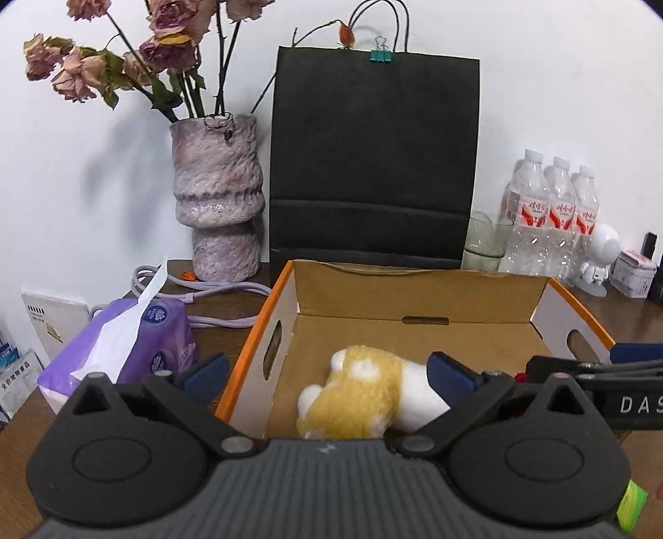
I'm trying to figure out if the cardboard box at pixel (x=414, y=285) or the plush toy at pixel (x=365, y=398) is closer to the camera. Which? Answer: plush toy
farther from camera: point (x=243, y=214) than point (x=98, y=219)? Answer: no
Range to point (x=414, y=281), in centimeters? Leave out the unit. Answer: 35.0
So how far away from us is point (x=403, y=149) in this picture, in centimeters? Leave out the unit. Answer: 34.6
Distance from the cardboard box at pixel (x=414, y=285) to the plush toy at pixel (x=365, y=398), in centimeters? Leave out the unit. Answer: 18.8
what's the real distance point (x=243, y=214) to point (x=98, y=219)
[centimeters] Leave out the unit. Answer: 42.7
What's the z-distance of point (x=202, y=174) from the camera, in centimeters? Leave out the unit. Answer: 36.1
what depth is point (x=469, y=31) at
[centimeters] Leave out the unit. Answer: 34.0
